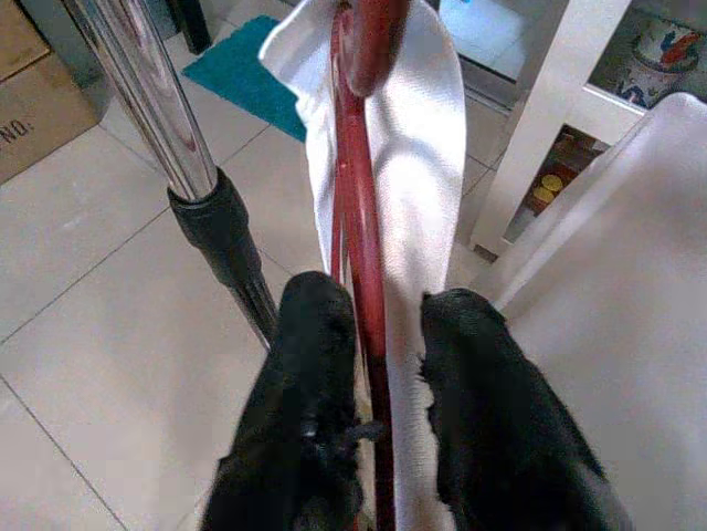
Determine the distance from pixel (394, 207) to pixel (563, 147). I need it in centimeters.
70 centimetres
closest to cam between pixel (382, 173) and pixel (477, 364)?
pixel (477, 364)
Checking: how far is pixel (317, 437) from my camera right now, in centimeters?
6 centimetres
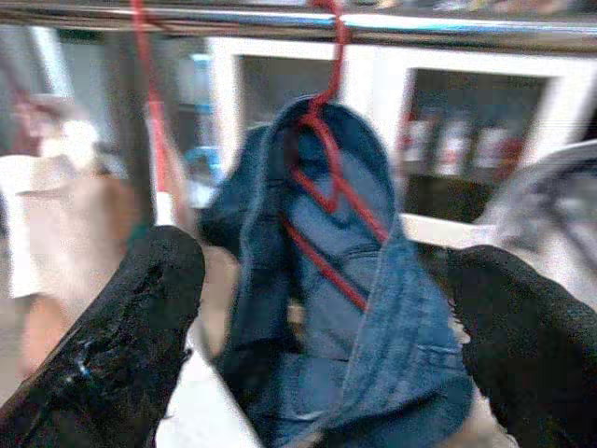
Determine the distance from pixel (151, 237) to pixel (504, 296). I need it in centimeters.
8 centimetres
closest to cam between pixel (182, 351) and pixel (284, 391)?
pixel (182, 351)
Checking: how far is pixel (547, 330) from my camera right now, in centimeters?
7 centimetres
